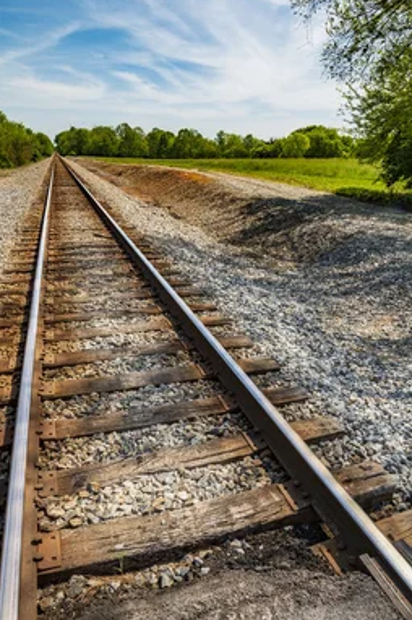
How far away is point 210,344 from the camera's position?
14.6 ft

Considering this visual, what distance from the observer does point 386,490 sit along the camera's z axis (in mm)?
2606

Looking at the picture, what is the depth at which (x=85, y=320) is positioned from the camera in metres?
5.52

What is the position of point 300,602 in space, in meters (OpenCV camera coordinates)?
(0.40, 1.23, 1.96)

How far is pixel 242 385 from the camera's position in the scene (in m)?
3.67

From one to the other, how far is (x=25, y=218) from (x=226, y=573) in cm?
1400

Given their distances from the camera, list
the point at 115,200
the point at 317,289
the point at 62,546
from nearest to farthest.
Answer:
the point at 62,546 < the point at 317,289 < the point at 115,200

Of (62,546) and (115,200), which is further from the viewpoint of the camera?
(115,200)

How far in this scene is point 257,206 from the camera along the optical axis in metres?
14.8

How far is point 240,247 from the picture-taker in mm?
11004

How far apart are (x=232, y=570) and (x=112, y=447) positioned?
1.26 meters

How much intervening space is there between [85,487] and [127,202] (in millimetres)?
17546

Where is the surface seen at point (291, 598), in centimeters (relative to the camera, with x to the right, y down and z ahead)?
(36, 123, 200)

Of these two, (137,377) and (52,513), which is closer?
(52,513)

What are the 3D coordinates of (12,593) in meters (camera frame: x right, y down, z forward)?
(-0.80, 1.17, 1.97)

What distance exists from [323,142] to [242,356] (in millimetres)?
81971

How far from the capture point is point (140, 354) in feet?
14.9

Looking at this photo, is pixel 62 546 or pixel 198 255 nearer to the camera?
pixel 62 546

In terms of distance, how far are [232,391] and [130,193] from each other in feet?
74.6

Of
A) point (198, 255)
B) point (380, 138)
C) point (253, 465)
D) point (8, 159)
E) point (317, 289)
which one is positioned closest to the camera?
point (253, 465)

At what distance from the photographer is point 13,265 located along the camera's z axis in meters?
8.35

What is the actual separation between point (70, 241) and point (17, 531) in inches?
336

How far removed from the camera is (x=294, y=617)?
6.20 ft
